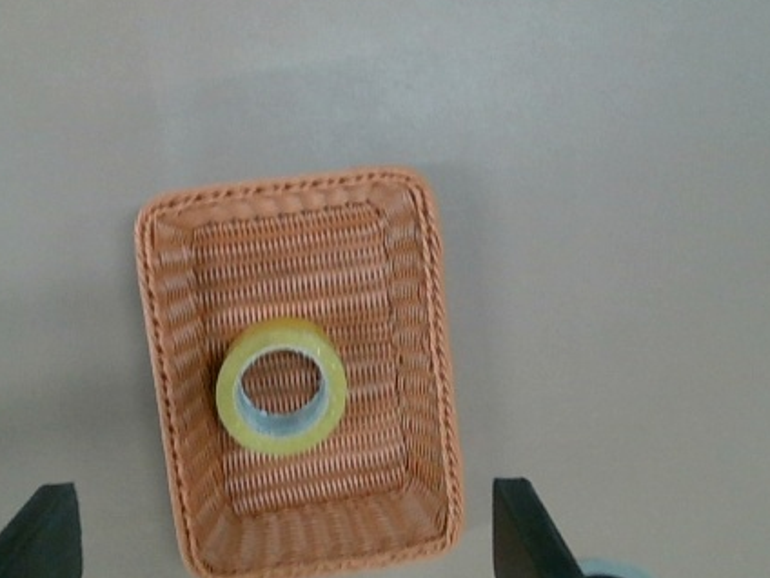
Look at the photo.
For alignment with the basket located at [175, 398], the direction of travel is left.
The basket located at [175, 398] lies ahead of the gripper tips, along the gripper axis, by 41.1 centimetres.
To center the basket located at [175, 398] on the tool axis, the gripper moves 11.7 centimetres to the left and 12.3 centimetres down.
